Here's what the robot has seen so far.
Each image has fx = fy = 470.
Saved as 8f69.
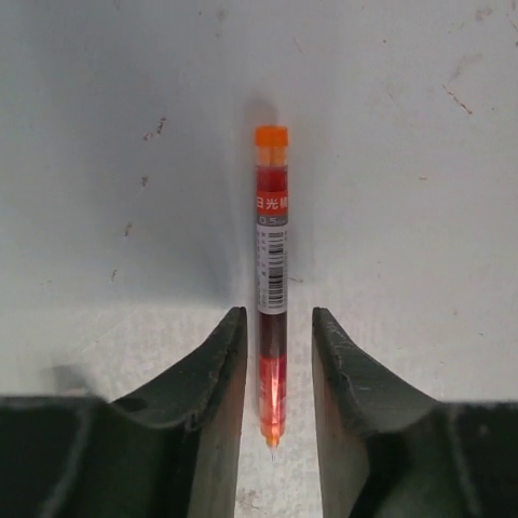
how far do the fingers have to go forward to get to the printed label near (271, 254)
~0.4 inches.
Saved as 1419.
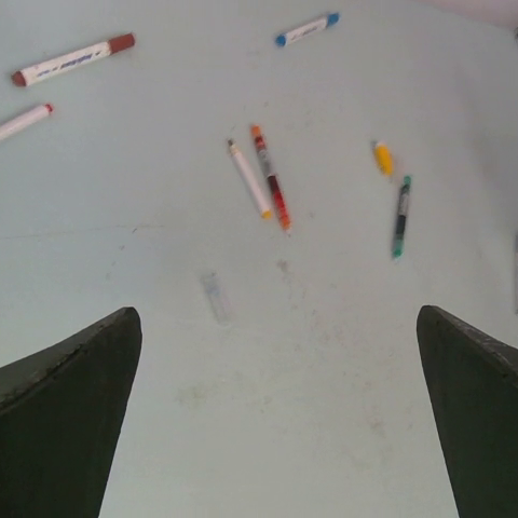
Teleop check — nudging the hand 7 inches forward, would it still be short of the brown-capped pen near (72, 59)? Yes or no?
Yes.
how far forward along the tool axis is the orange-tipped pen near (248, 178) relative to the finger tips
~10.5 inches.
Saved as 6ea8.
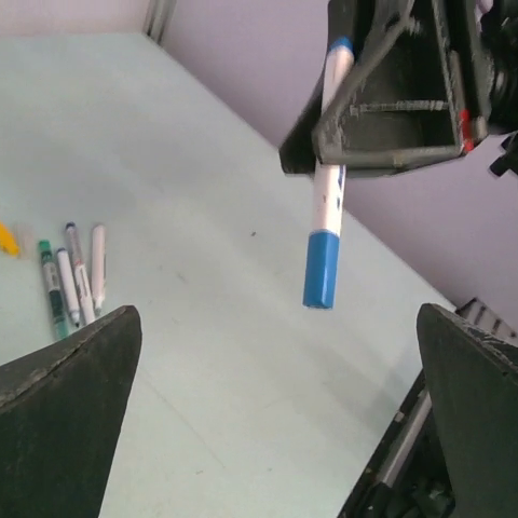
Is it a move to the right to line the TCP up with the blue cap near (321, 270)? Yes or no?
Yes.
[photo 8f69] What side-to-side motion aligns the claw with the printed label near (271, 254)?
Left by 0.1 inches.
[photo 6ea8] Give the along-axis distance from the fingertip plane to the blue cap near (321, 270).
~1.2 inches.
